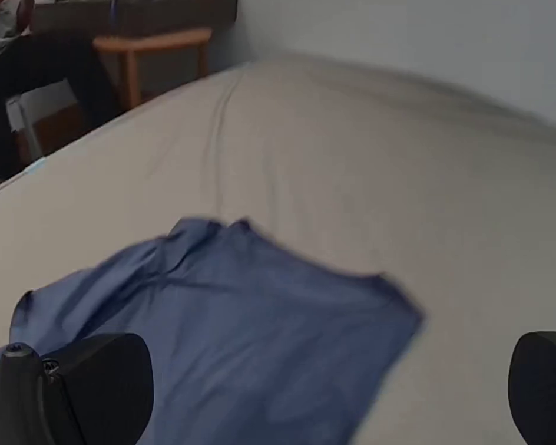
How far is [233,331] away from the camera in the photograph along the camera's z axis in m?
0.364

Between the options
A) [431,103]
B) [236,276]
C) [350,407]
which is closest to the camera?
[350,407]

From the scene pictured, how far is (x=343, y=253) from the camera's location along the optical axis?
45.9cm

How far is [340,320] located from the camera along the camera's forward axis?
0.378 m

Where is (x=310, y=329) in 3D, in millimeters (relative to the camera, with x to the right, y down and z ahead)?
(33, 121, 369)

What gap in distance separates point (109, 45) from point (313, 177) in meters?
0.869

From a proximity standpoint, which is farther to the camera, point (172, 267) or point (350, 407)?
point (172, 267)

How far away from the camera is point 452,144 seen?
29.59 inches

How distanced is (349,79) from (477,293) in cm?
90.8

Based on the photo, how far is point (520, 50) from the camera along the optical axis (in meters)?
0.896

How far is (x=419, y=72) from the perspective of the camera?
1.142 metres

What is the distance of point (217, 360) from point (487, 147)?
32.66 inches

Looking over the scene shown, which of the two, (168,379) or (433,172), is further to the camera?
(433,172)

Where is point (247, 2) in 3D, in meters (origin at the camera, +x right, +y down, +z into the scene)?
(-0.170, -0.973, 1.287)

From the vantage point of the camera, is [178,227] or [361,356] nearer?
[361,356]

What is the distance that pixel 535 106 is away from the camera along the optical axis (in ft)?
3.218

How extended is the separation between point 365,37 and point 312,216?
3.312 ft

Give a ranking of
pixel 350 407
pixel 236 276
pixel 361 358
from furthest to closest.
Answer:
pixel 236 276, pixel 361 358, pixel 350 407

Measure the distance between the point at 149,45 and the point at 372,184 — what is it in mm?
828

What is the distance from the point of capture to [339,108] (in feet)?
2.825

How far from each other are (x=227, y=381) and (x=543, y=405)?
304 millimetres

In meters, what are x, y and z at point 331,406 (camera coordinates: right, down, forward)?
(0.045, 0.183, 0.298)

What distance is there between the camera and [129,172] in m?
0.574
